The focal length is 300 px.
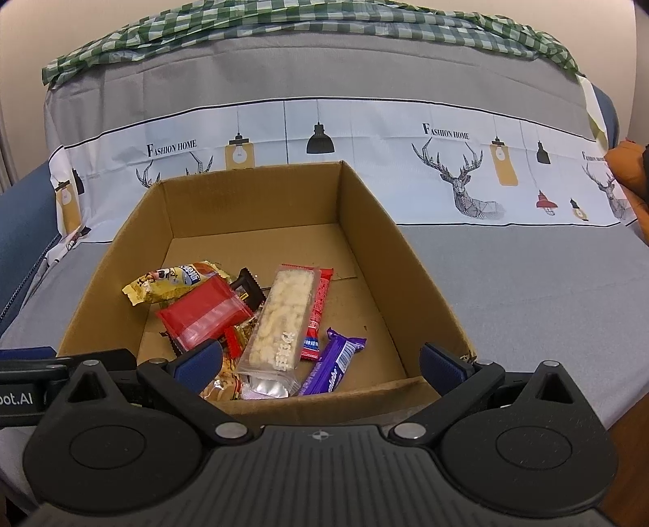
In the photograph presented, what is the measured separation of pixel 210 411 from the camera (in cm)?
6.2

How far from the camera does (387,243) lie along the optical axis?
0.294 meters

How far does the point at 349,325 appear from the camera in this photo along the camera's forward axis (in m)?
0.319

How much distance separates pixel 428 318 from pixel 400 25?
0.698 metres

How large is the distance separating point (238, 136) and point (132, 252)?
1.243 feet

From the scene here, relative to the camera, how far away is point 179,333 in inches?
9.59

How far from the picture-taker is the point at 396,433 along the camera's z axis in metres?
0.055

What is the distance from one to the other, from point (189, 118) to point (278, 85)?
0.664 feet

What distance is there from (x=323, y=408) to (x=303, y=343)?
0.347 ft

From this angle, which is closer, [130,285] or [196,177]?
[130,285]

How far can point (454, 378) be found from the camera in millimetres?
93

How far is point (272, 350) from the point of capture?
0.241 meters

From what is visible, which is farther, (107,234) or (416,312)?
(107,234)

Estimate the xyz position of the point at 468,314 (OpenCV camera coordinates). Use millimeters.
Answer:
(195, 58, 364)

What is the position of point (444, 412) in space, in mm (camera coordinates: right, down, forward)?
(29, 33, 61)

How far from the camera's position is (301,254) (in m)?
0.419

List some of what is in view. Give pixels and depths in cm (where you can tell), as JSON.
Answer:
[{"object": "grey sofa cover", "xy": [527, 276], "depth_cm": 42.1}, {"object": "clear rice-puff bar", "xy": [280, 320]}, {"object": "cardboard box", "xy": [365, 215], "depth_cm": 35.0}]

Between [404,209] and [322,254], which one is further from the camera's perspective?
[404,209]
